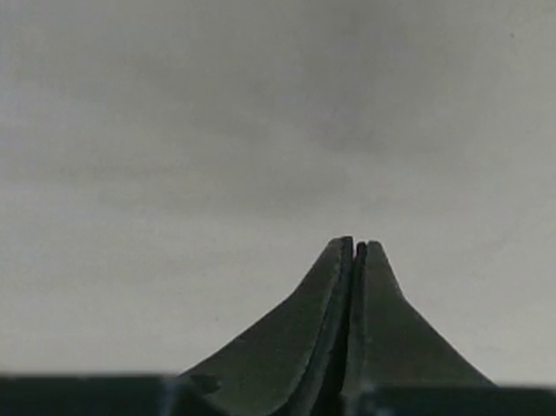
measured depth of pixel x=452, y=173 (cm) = 17
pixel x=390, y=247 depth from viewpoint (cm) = 19
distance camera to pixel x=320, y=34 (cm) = 13
